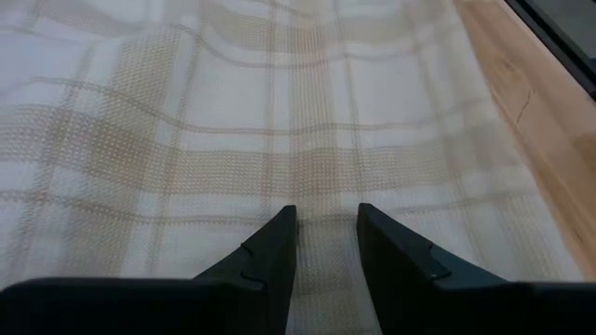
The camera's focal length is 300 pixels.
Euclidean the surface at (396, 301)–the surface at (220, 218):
69 mm
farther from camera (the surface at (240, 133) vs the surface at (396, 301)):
the surface at (240, 133)
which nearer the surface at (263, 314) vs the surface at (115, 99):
the surface at (263, 314)
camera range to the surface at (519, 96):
153 mm
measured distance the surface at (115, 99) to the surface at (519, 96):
189 mm
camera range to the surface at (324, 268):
108 mm
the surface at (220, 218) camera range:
115 mm
